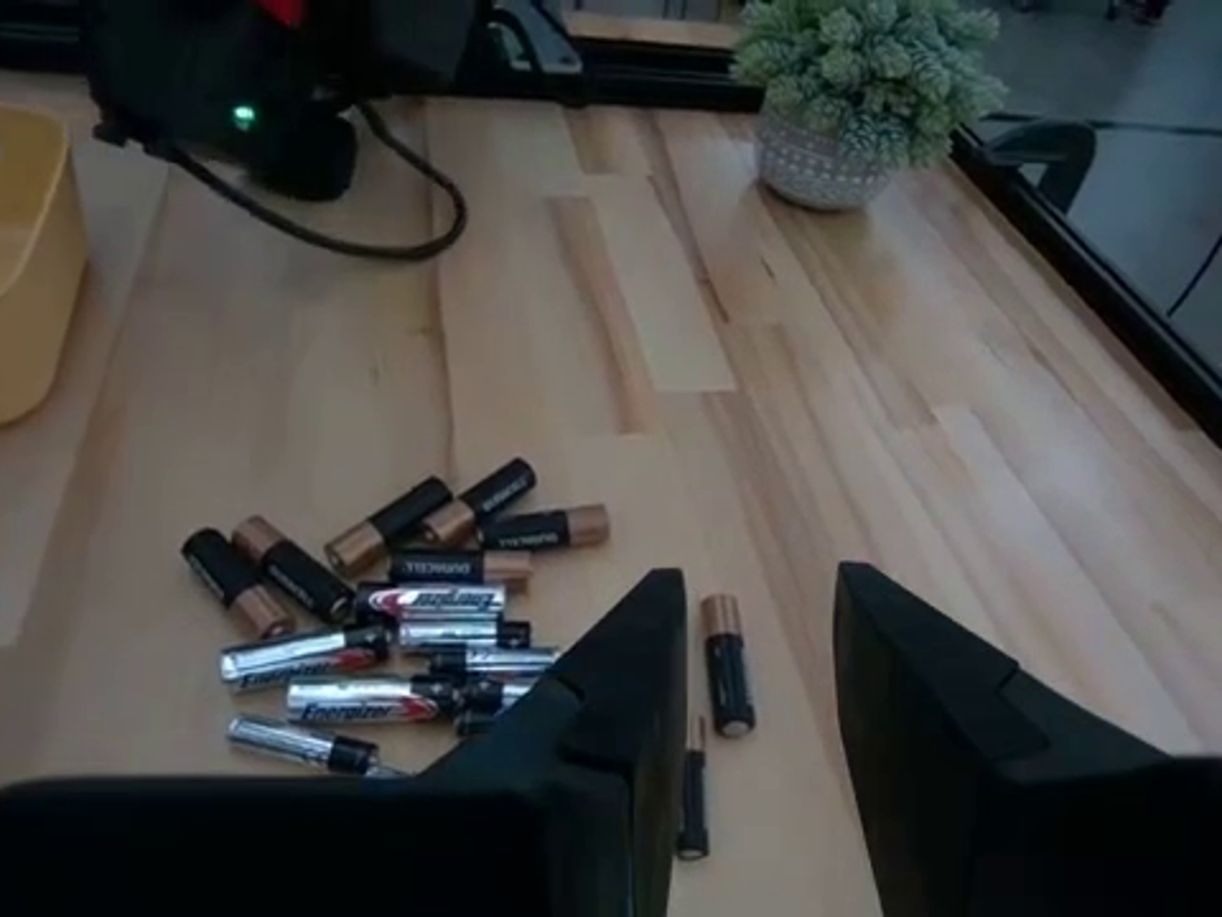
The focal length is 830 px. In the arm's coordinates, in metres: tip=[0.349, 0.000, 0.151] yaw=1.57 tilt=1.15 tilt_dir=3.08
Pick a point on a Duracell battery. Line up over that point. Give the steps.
Duracell battery: at (225, 569)
Spot straight below the gripper: below the picture
Offset right in the picture ≈ -0.137 m
Offset up in the picture ≈ 0.104 m
Picture right, in the arm's axes = (cos(yaw), sin(yaw)) = (cos(1.57), sin(1.57)) = (0.001, 1.000)
Picture up, in the arm's axes = (-sin(yaw), cos(yaw)) = (-1.000, 0.001)
Move = offset right * picture right + offset up * picture up = -0.137 * (0.001, 1.000) + 0.104 * (-1.000, 0.001) = (-0.104, -0.137) m
Target = tip + move = (0.349, 0.000) + (-0.104, -0.137) = (0.245, -0.137) m
Distance to move = sqrt((-0.104)^2 + (-0.137)^2) = 0.172 m
Lined up to begin with (within 0.02 m)? 0.172 >= 0.02, so no
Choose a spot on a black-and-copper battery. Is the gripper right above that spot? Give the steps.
Black-and-copper battery: at (500, 487)
Spot straight below the gripper: below the picture
Offset right in the picture ≈ -0.053 m
Offset up in the picture ≈ 0.154 m
Picture right, in the arm's axes = (cos(yaw), sin(yaw)) = (cos(1.57), sin(1.57)) = (0.001, 1.000)
Picture up, in the arm's axes = (-sin(yaw), cos(yaw)) = (-1.000, 0.001)
Move = offset right * picture right + offset up * picture up = -0.053 * (0.001, 1.000) + 0.154 * (-1.000, 0.001) = (-0.154, -0.053) m
Target = tip + move = (0.349, 0.000) + (-0.154, -0.053) = (0.195, -0.053) m
Distance to move = sqrt((-0.154)^2 + (-0.053)^2) = 0.163 m
Lined up (within 0.02 m)? 0.163 >= 0.02, so no
